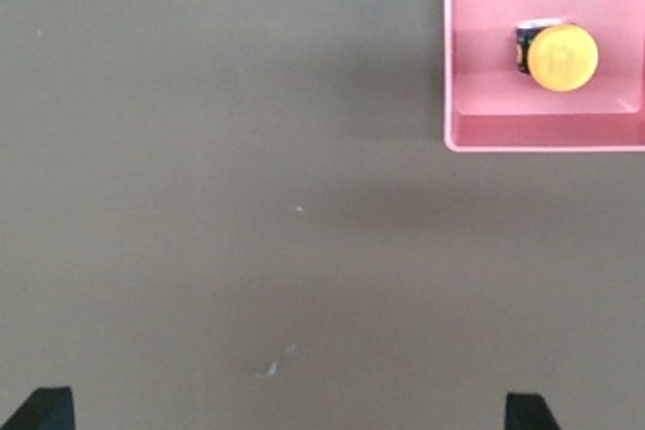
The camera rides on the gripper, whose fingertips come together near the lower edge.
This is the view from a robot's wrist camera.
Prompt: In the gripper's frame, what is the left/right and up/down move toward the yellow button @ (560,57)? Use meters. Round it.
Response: Right by 0.14 m / up by 0.08 m.

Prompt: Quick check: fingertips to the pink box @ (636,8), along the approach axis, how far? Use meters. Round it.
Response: ~0.34 m.

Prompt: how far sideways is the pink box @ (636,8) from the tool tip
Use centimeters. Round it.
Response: Right by 21 cm.

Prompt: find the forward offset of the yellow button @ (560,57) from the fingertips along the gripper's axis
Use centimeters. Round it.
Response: ~27 cm.

